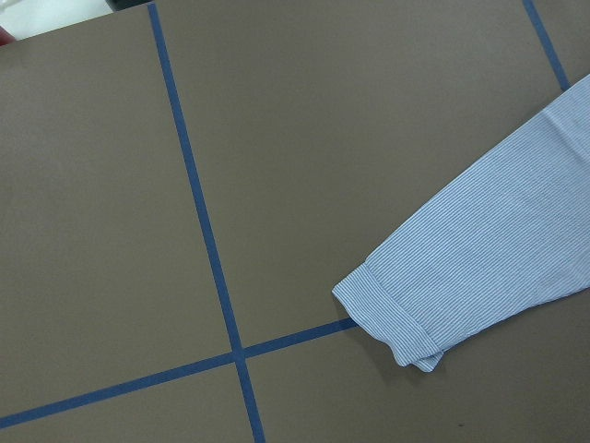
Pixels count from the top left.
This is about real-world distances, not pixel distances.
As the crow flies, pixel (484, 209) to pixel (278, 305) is twenty-three centimetres.
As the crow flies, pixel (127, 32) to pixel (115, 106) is nine centimetres.
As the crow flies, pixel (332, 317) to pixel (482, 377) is fifteen centimetres.
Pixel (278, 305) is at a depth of forty-two centimetres.
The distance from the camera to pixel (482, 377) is forty centimetres.
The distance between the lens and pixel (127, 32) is forty-eight centimetres.
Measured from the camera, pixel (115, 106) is forty-seven centimetres away.
